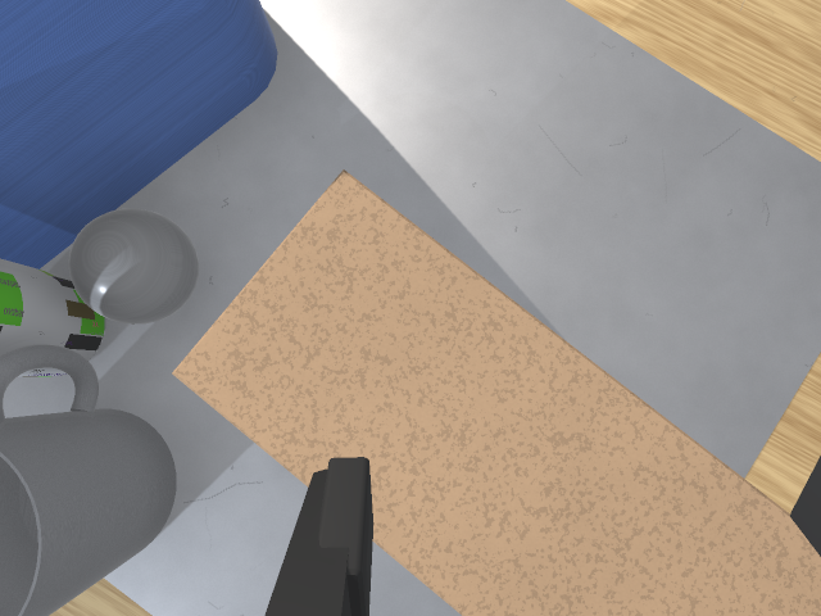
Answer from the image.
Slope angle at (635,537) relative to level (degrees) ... 0
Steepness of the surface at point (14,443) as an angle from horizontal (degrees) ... 90
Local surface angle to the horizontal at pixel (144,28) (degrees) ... 90
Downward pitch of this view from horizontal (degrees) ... 83
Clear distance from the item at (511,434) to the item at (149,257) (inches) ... 2.3
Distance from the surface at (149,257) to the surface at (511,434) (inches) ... 7.2
